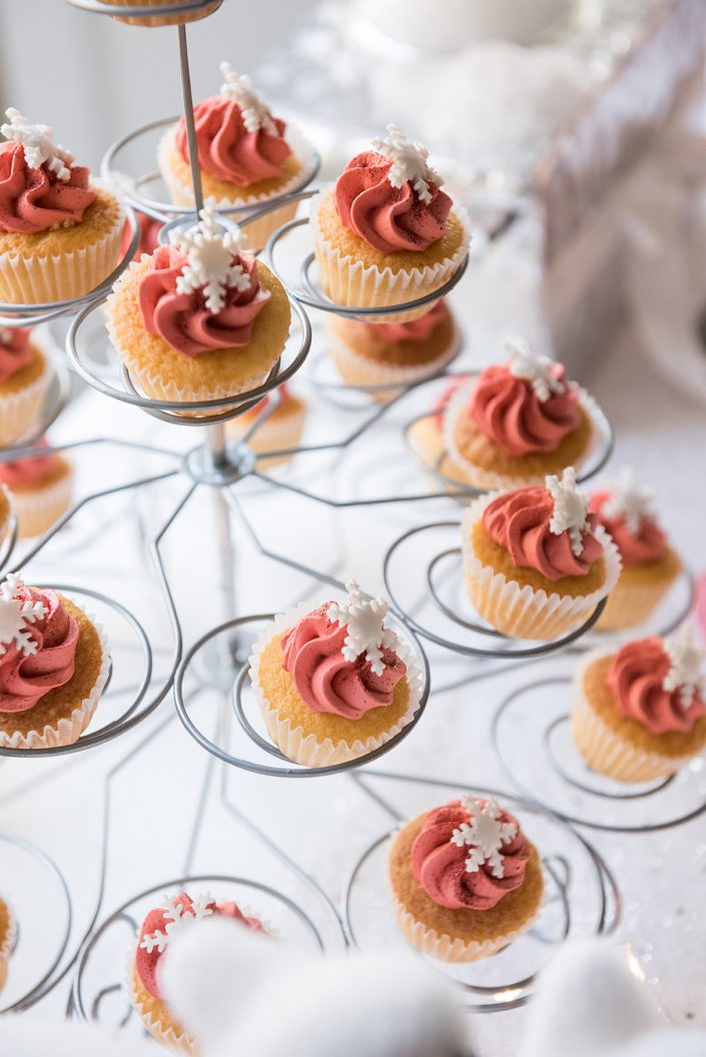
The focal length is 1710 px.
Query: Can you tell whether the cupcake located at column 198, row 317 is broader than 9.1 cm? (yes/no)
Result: No.
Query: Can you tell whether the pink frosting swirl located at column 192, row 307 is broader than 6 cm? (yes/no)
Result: No.
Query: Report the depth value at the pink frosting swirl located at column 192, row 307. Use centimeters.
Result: 57.0 cm or so.
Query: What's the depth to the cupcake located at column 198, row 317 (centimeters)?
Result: 56.8 cm from the camera.
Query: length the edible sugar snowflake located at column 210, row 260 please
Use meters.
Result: About 0.033 m, I think.
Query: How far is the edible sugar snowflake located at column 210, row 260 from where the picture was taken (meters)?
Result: That's 0.562 m.
